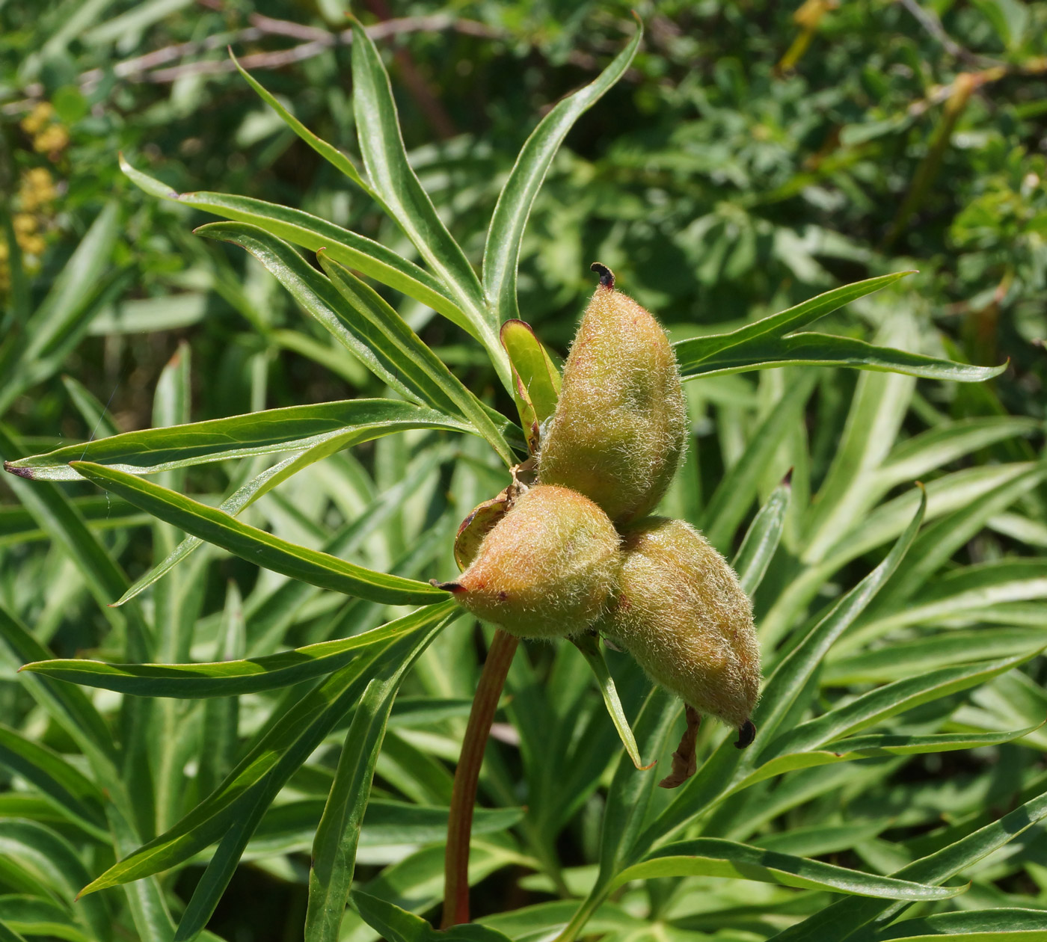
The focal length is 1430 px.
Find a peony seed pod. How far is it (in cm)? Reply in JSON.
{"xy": [615, 410], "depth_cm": 18.8}
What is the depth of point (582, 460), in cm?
19.0
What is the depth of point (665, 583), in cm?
18.8
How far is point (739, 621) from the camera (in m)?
0.192
